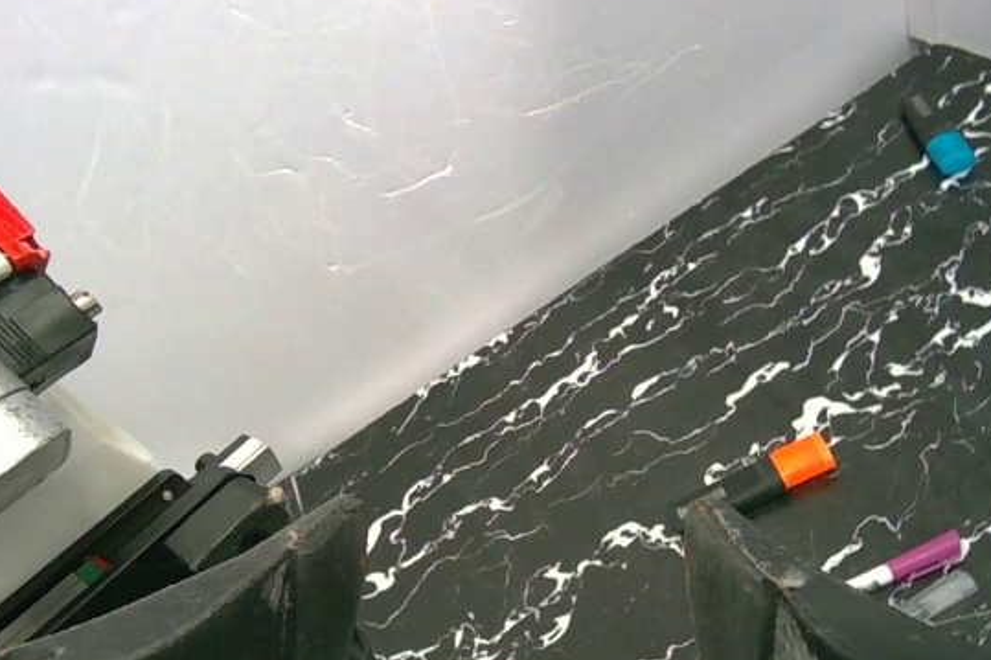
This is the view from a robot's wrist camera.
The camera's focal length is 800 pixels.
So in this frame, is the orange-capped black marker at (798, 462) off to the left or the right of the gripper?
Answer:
right
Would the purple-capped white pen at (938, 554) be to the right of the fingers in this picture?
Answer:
Yes
